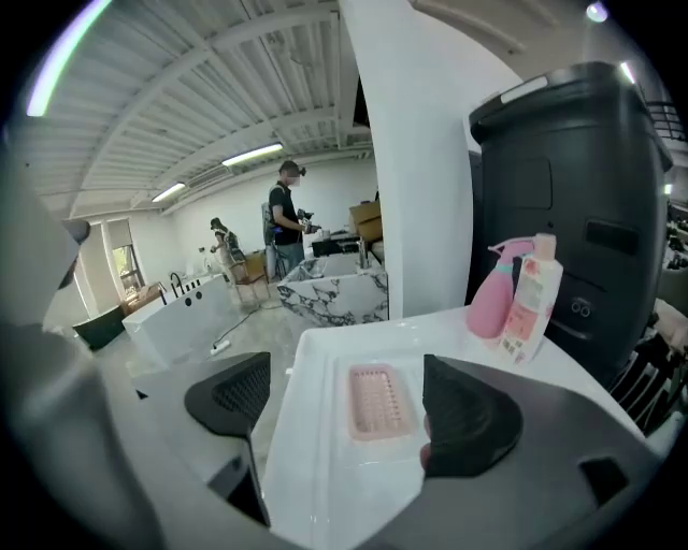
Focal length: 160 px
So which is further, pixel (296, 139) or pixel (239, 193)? Pixel (239, 193) is farther.
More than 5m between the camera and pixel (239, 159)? No
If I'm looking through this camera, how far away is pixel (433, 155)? The depth is 0.34m.
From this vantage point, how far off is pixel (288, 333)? That's 1.60m.
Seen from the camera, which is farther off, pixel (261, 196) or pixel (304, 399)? My answer is pixel (261, 196).
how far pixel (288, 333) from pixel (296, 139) approx 3.55m
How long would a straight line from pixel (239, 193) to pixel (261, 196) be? About 0.65m apart.
